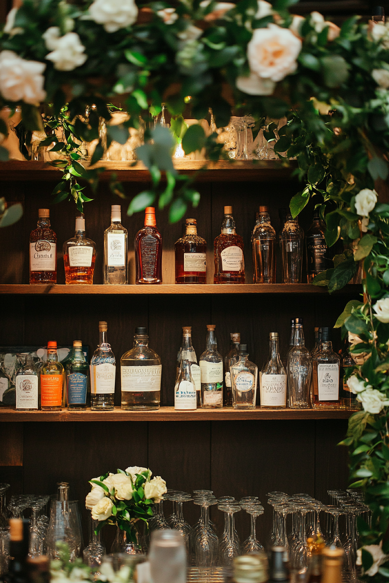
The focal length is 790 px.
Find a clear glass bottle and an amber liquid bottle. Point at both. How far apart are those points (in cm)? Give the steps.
Clear glass bottle: pixel (102, 373), depth ≈ 264.8 cm
Amber liquid bottle: pixel (149, 251), depth ≈ 273.6 cm
Gap across the image ≈ 44.1 cm
Depth gap = 273.6 − 264.8 = 8.8 cm
Straight-line distance = √(gap across the image² + depth gap²) = √(44.1² + 8.8²) = 45.0 cm
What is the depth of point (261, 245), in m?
2.78
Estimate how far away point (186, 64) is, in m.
1.81
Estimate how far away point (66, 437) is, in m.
2.80
